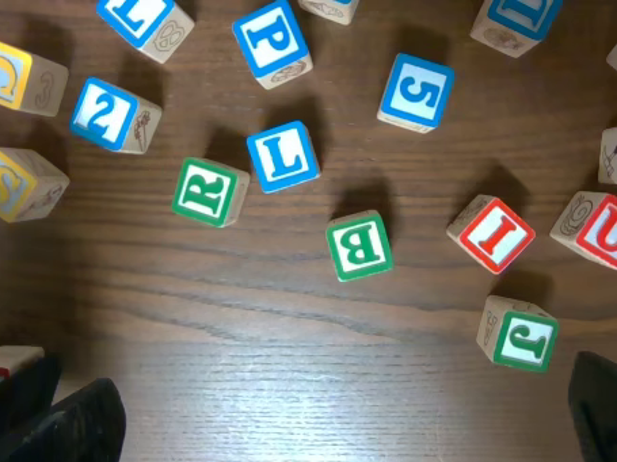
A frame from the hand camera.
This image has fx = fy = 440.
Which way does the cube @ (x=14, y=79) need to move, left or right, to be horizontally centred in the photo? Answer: right
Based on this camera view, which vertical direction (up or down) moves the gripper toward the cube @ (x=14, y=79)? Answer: up
